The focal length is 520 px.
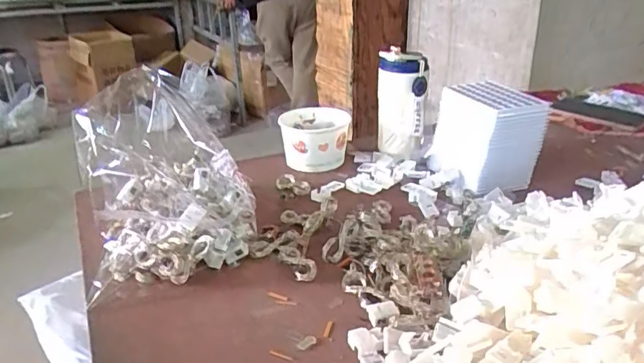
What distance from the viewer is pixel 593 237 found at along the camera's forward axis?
0.451 m

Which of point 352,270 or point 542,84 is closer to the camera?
point 352,270

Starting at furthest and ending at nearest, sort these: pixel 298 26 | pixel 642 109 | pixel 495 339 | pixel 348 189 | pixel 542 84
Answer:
pixel 298 26, pixel 542 84, pixel 642 109, pixel 348 189, pixel 495 339

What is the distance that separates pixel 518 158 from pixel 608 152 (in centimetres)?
21.9

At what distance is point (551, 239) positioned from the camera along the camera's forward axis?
48.1 cm

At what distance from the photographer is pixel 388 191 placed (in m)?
0.740

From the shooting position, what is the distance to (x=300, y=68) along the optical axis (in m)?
2.918

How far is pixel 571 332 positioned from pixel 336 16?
127.7cm

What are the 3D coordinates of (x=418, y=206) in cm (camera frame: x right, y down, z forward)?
(12.7, 3.4, 69.3)

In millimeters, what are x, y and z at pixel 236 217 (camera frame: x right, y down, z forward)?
(-92, 39, 566)

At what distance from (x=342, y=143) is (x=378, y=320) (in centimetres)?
38.9

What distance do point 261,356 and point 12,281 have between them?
6.242 ft

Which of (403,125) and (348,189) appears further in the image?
(403,125)

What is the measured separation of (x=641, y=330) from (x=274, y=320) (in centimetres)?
30.1

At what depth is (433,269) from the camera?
51.4 cm

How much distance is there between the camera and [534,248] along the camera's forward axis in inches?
19.08

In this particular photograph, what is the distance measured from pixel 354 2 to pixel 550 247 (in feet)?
3.715

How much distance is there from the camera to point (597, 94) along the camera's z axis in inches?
42.55

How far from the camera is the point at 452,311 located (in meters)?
0.457

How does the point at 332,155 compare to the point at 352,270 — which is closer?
the point at 352,270

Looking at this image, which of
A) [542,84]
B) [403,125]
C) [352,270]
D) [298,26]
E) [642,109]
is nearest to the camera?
[352,270]

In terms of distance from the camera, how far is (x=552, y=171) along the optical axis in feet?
2.554

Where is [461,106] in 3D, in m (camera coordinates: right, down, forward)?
(0.194, -0.103, 0.725)
